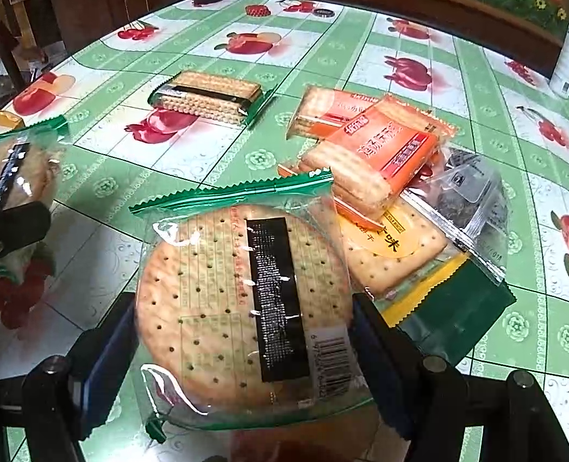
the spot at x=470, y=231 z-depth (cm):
17.5
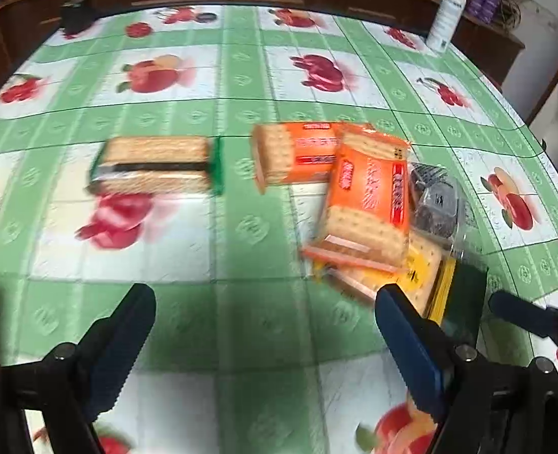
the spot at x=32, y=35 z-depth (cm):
76.6
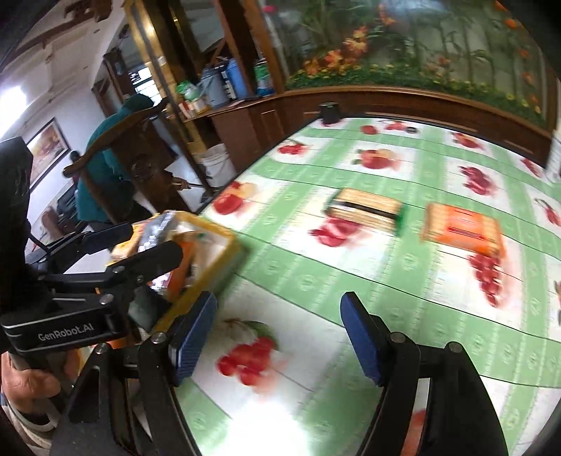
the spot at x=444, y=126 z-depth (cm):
37.8
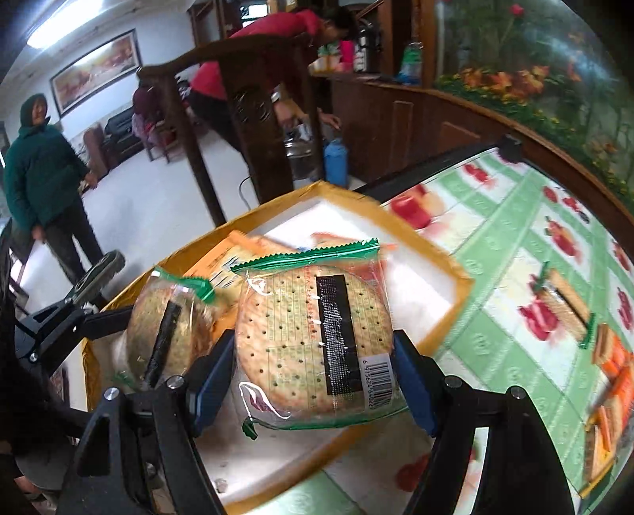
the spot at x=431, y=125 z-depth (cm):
106.5
